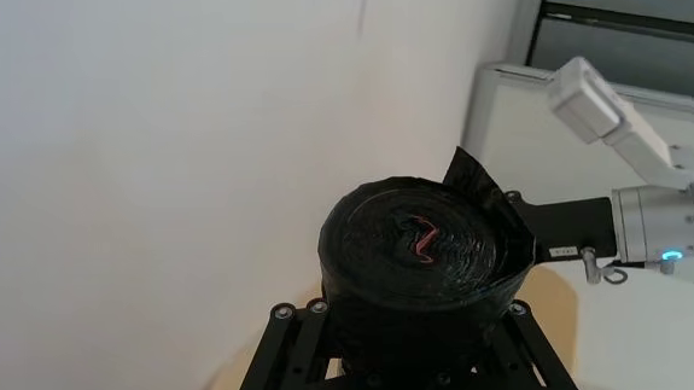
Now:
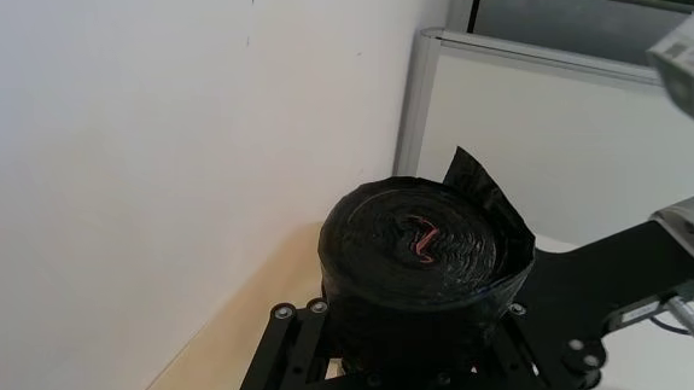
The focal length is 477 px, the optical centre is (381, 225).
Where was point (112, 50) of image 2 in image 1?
[275, 70]
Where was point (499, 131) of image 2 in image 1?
[551, 155]
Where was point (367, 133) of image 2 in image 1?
[431, 152]
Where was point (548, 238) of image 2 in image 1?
hidden
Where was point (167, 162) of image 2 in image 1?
[293, 154]
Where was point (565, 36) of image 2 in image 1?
[619, 71]
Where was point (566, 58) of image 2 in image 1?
[617, 90]
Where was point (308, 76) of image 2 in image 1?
[390, 98]
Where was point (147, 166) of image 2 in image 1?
[282, 154]
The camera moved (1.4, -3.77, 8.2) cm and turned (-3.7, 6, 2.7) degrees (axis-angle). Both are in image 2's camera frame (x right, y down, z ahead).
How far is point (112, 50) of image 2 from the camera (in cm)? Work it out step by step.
Match in image 1: (275, 70)
Lens distortion: small
Corrected for the turn = (275, 70) rotated by (3.7, -6, -2.7) degrees = (209, 36)
Disparity in x = 209 - 112 = 97 px
Pixels from centre = 209 - 381 = -172 px
Depth = (focal length * move right - pixels from centre * move ahead) / disparity = (477 * 1.4 - (-172) * 8.2) / 97 = (667.8 - (-1410.4)) / 97 = 2078.2 / 97 = 21.4 cm
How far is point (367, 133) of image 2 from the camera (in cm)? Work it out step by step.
Match in image 1: (431, 152)
Lens distortion: small
Corrected for the turn = (431, 152) rotated by (3.7, -6, -2.7) degrees = (377, 119)
Disparity in y = 119 - 133 = -14 px
Pixels from centre = 119 - 225 = -106 px
Depth = (focal length * move down - pixels from centre * move ahead) / disparity = (477 * (-3.77) - (-106) * 8.2) / (-14) = (-1798.29 - (-869.2)) / (-14) = -929.09 / (-14) = 66.4 cm
